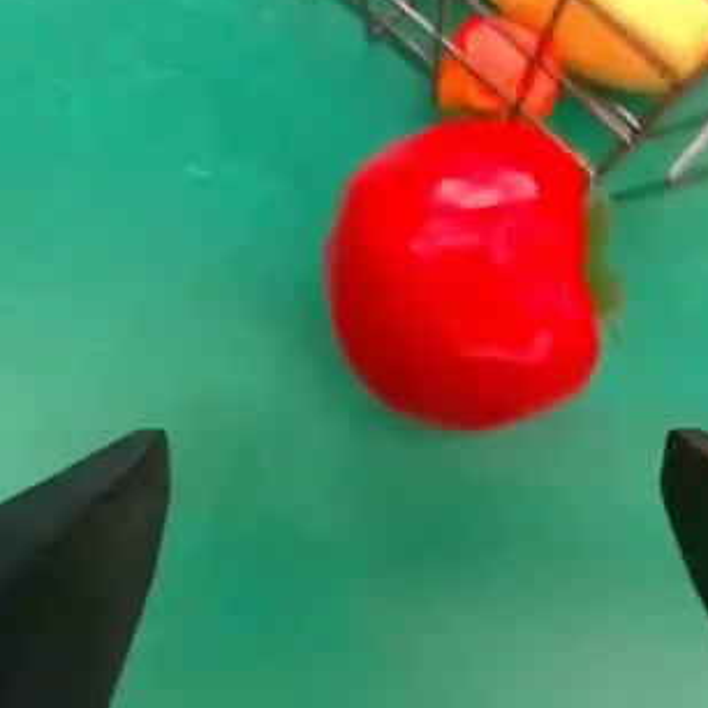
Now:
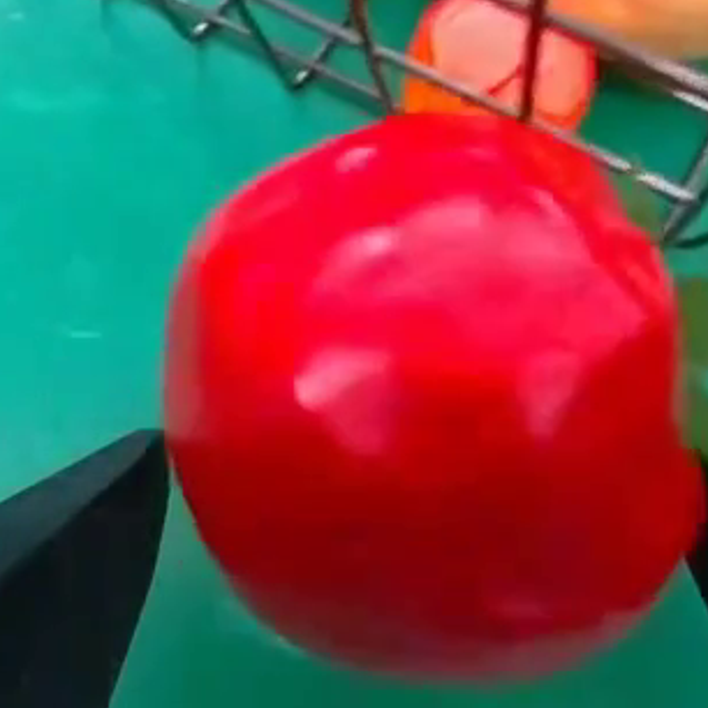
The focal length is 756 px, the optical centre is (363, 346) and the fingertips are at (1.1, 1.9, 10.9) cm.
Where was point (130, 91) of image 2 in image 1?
[254, 7]
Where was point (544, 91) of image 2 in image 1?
[530, 94]
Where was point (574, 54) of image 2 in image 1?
[551, 74]
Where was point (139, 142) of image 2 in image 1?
[255, 45]
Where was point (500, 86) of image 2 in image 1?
[506, 83]
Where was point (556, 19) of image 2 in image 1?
[545, 65]
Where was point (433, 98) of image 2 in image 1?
[463, 75]
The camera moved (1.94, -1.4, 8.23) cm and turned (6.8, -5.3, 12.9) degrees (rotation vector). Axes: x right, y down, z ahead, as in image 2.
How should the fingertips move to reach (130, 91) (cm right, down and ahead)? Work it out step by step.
Match in image 1: (254, 7)
Lens distortion: small
Corrected for the turn = (254, 7) rotated by (-6.8, 5.3, -12.9) degrees = (268, 136)
Parallax in x = 268 - 130 = 138 px
Pixels from centre = 268 - 363 = -95 px
Depth = (focal length * move right - pixels from centre * move ahead) / parallax = (756 * 1.94 - (-95) * 8.23) / 138 = (1466.64 - (-781.85)) / 138 = 2248.49 / 138 = 16.3 cm
Right of the camera = (x - centre x) * depth / focal length = (130 - 363) * 16.3 / 756 = -5.0 cm
Down from the camera = (y - centre y) * depth / focal length = (91 - 346) * 16.3 / 756 = -5.5 cm
From the fingertips = (right, down, depth) - fingertips = (-5.0, -5.5, 16.3) - (1.1, 1.9, 10.9) = (-6.1, -7.4, 5.4) cm
Is that point where the fingertips would close? no
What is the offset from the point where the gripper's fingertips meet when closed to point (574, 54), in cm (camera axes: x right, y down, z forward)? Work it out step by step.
Match in image 1: (551, 74)
Lens distortion: small
Corrected for the turn = (551, 74) rotated by (-6.8, 5.3, -12.9) degrees = (563, 124)
Parallax in y = 124 - 54 = 70 px
Pixels from centre = 124 - 346 = -222 px
Depth = (focal length * move down - pixels from centre * move ahead) / parallax = (756 * (-1.4) - (-222) * 8.23) / 70 = (-1058.4 - (-1827.06)) / 70 = 768.66 / 70 = 11.0 cm
Right of the camera = (x - centre x) * depth / focal length = (574 - 363) * 11.0 / 756 = 3.1 cm
Down from the camera = (y - centre y) * depth / focal length = (54 - 346) * 11.0 / 756 = -4.2 cm
From the fingertips = (right, down, depth) - fingertips = (3.1, -4.2, 11.0) - (1.1, 1.9, 10.9) = (2.0, -6.1, 0.1) cm
Is that point where the fingertips would close? no
